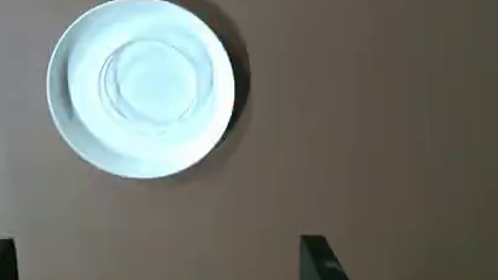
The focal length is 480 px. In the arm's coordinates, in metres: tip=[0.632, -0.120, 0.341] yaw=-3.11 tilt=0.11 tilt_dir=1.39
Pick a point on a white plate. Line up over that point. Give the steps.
White plate: pixel (139, 73)
Spot straight below the gripper: (188, 53)
Error right in the picture ≈ -0.050 m
Error up in the picture ≈ -0.020 m
Picture right, in the arm's axes = (cos(yaw), sin(yaw)) = (cos(-3.11), sin(-3.11)) = (-1.000, -0.032)
Picture up, in the arm's axes = (-sin(yaw), cos(yaw)) = (0.032, -1.000)
Move = error right × picture right + error up × picture up = -0.050 × (-1.000, -0.032) + (-0.020) × (0.032, -1.000) = (0.049, 0.022) m
Goal = tip + move = (0.632, -0.120) + (0.049, 0.022) = (0.681, -0.098) m
Distance to move = √(0.049² + 0.022²) = 0.054 m
Lined up to begin with (within 0.02 m)? 0.054 ≥ 0.02, so no
